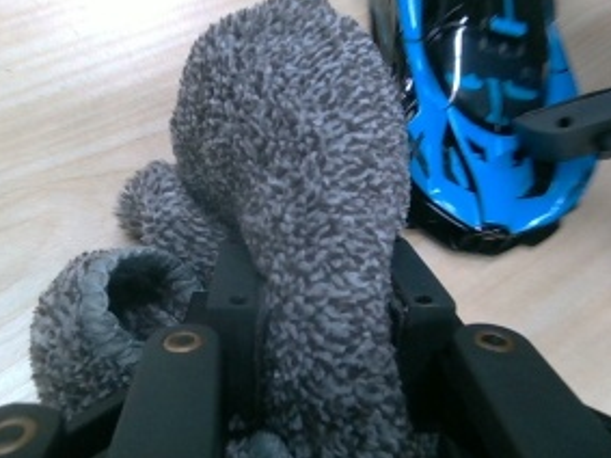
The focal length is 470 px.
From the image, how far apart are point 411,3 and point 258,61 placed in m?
0.108

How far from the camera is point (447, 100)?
0.493 feet

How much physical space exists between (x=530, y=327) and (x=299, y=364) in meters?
0.111

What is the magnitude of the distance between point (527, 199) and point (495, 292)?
0.031 m

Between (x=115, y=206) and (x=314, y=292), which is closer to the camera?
(x=314, y=292)

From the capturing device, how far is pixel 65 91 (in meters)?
0.145

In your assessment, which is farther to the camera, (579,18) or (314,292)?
(579,18)

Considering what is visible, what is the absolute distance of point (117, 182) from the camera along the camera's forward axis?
0.452ft

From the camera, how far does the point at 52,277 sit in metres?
0.123

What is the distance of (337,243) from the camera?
70 mm

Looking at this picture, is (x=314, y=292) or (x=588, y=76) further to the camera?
(x=588, y=76)

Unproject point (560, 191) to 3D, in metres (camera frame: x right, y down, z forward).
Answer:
(0.079, -0.012, 0.153)

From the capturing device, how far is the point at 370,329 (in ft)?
0.224

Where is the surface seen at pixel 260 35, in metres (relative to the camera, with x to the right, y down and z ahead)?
(-0.008, -0.031, 0.076)

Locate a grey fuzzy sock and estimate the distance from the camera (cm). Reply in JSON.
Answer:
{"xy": [294, 141], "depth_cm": 7.2}

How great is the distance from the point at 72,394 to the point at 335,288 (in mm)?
48

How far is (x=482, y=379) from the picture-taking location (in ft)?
0.198

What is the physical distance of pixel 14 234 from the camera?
0.124 metres
